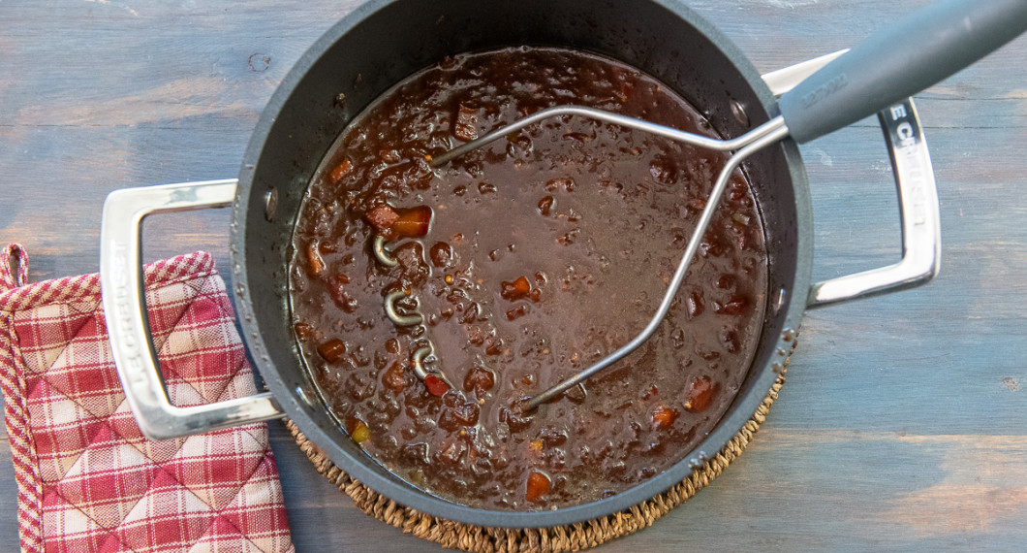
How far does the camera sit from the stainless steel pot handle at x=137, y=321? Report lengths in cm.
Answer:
Around 32.3 cm.
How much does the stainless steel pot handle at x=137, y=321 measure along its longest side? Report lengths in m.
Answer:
Around 0.095 m.
